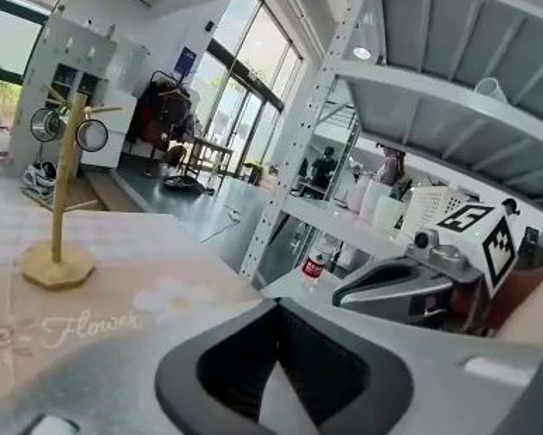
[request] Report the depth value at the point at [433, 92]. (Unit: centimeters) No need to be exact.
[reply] 39 cm.
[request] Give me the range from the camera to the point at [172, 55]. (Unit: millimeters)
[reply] 2728 mm.
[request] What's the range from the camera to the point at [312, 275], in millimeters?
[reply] 905 mm.
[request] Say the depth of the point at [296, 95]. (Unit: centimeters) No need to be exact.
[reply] 583 cm.
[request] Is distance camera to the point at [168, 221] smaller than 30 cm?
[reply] No.
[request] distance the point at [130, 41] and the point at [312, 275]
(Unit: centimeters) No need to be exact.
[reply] 339 cm.
